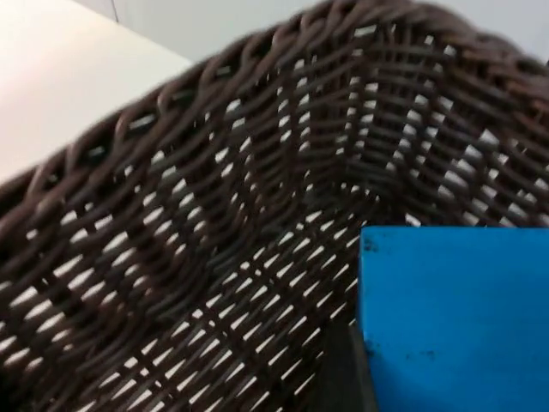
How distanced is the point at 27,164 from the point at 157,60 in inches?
6.57

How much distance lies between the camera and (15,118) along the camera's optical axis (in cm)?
47.7

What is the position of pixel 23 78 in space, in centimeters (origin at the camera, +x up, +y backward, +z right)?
(13.7, -50.6, -24.0)

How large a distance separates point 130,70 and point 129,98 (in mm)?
38

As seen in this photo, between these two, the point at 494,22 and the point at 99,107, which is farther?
the point at 99,107

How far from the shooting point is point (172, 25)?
50.0 cm

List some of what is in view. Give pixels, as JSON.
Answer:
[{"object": "large blue block", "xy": [455, 318]}, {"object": "basket", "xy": [172, 215]}]

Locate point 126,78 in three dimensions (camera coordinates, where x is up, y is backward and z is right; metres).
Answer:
(0.139, -0.513, -0.143)

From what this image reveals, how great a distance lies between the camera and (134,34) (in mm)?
548

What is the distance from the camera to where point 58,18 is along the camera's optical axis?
55.9 cm

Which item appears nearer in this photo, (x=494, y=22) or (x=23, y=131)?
(x=494, y=22)

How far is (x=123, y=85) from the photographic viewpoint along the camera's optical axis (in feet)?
1.66

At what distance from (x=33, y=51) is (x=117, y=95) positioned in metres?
0.11

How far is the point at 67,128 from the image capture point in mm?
473

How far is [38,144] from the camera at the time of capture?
1.512 ft

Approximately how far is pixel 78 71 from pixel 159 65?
0.08 meters

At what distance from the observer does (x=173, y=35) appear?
511 millimetres
